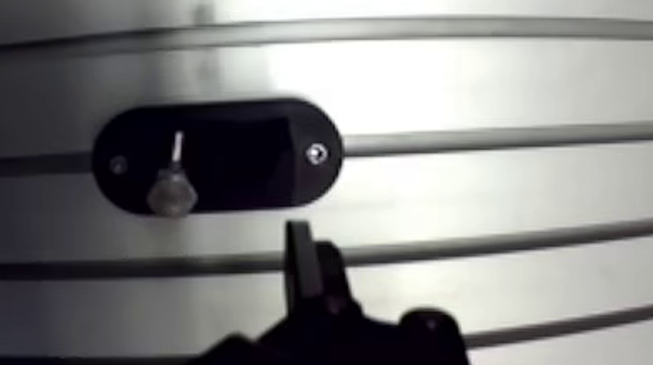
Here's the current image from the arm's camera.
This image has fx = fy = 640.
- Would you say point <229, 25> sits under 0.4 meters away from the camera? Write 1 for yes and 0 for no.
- 1
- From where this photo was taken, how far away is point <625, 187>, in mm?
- 296 millimeters
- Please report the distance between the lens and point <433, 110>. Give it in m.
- 0.274 meters
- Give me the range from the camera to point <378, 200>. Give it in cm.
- 28.1 centimeters
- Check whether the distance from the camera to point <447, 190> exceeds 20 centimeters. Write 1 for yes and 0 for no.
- 1
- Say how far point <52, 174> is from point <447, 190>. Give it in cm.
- 17.5 centimeters
